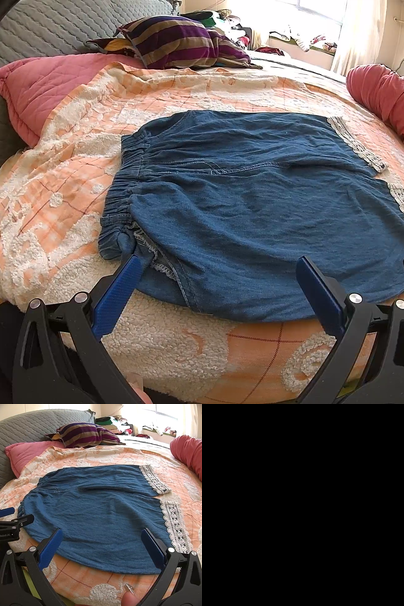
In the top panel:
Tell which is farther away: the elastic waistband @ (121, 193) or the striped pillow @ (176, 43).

The striped pillow.

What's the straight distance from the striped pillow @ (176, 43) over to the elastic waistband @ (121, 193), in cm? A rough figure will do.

61 cm.

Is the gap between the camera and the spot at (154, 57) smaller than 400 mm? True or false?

False.

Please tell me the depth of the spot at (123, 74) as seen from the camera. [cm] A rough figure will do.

42 cm.

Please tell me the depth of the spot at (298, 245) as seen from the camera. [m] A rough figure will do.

0.16 m.

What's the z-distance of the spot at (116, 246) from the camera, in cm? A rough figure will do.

15 cm.

